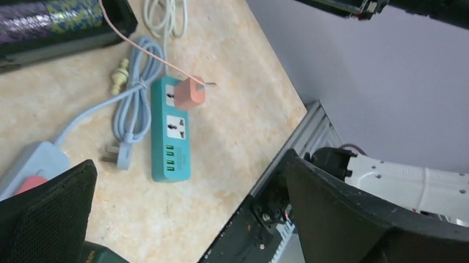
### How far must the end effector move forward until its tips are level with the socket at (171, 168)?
Roughly 16.3 centimeters

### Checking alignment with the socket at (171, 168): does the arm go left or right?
Left

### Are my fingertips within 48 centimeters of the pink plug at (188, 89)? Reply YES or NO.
YES

